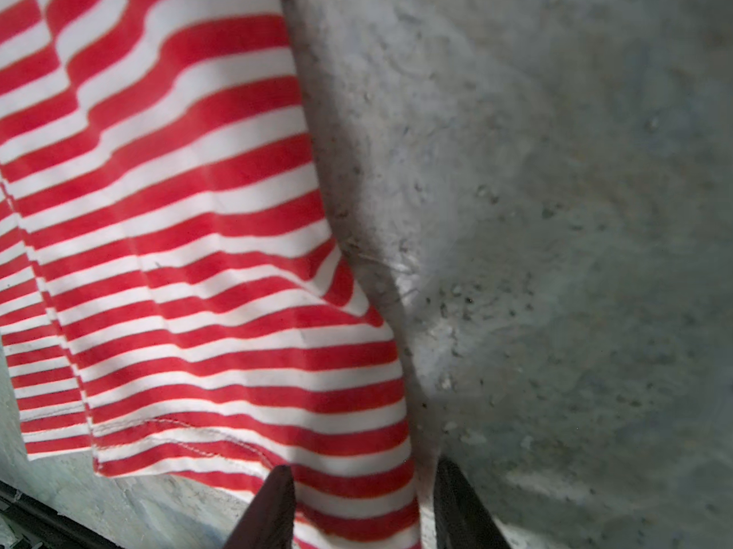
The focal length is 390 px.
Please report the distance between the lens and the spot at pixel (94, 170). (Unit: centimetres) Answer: 9.4 centimetres.
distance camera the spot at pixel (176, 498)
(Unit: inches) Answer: 7.1 inches.
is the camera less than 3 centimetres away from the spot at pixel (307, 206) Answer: No.
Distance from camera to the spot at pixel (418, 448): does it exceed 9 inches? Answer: No.
